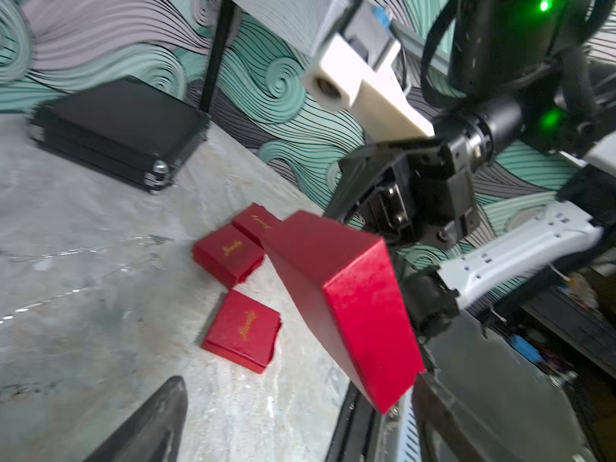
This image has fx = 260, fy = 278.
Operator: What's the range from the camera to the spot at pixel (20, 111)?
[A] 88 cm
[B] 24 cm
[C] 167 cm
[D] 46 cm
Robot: D
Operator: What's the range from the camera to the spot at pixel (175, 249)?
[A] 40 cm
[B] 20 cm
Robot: A
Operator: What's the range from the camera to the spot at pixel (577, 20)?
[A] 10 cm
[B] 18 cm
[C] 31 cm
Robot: B
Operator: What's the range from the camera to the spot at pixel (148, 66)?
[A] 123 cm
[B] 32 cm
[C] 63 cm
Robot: C
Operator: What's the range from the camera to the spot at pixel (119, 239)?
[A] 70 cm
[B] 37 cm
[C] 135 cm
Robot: B
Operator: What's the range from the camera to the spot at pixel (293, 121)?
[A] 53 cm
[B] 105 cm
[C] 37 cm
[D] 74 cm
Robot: D
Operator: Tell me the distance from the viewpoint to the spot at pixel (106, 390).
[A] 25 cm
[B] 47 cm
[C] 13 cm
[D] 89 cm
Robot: A
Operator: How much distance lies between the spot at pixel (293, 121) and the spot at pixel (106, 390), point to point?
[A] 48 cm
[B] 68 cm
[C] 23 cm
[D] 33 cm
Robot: B
